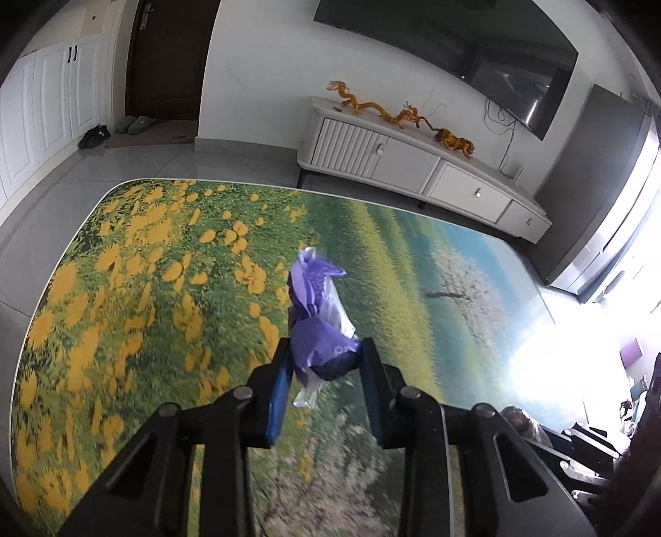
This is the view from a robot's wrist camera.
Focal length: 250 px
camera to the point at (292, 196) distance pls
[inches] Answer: 10.0in
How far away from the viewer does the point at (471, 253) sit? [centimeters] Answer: 28.8cm
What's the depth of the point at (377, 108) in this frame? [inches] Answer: 40.1in
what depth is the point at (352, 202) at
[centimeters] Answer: 27.6cm
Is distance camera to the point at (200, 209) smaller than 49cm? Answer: yes
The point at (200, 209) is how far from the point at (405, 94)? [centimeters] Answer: 131.7cm
